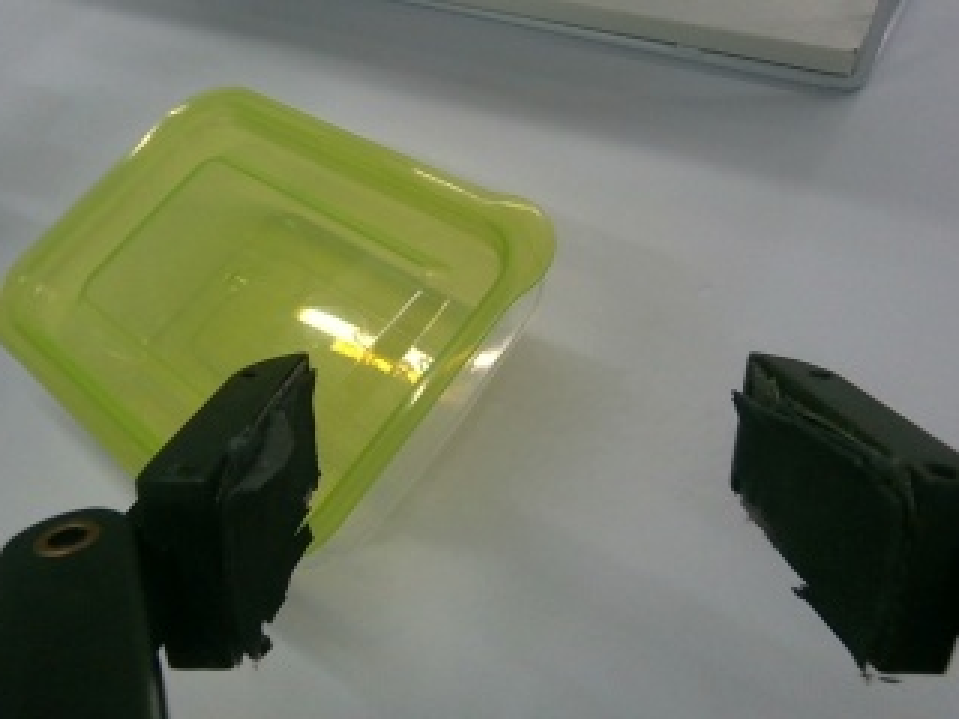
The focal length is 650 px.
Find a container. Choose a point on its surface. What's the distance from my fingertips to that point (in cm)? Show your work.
Where the fingertips would meet: at (520, 396), depth ≈ 11.2 cm
Container: at (265, 241), depth ≈ 19.4 cm
Forward = object depth - fingertip depth = 19.4 - 11.2 = 8.2 cm
Right of the fingertips ≈ -7.0 cm
Down from the fingertips ≈ -4.2 cm
Distance = sqrt(forward^2 + right^2 + down^2) = sqrt(8.2^2 + (-7.0)^2 + (-4.2)^2) = 11.6 cm
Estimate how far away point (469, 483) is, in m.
0.191
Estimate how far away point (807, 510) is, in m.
0.081
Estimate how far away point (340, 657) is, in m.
0.177
